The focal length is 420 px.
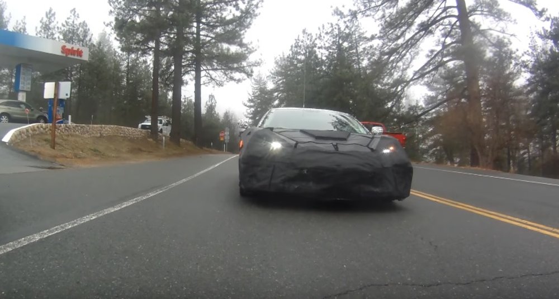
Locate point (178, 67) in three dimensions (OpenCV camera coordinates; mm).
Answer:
(-6504, -5268, 26625)

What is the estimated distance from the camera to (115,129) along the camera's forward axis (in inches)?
976

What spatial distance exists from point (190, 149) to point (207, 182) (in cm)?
2262

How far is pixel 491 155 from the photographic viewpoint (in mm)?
19203

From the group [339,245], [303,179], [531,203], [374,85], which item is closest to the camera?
[339,245]

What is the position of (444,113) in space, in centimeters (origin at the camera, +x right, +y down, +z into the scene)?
(995, -220, 2509)

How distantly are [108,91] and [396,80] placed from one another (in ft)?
104

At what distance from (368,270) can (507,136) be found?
18.1 m

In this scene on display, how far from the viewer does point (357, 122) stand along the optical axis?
274 inches

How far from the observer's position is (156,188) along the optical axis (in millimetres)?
7199

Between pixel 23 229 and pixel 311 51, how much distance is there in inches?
1878

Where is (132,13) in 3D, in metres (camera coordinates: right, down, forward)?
(-8.43, -7.80, 23.77)

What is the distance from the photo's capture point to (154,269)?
310cm

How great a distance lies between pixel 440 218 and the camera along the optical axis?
203 inches

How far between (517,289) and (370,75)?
23.0m

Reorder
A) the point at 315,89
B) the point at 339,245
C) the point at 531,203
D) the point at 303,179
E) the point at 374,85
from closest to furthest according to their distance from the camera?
the point at 339,245
the point at 303,179
the point at 531,203
the point at 374,85
the point at 315,89

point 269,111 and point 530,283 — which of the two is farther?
point 269,111

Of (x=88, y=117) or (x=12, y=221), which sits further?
(x=88, y=117)

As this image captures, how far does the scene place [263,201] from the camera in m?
5.76

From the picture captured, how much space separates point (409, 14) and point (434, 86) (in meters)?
10.9

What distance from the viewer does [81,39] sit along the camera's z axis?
4109cm

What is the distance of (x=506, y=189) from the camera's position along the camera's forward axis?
8.55 m

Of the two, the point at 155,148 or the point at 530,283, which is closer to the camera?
the point at 530,283
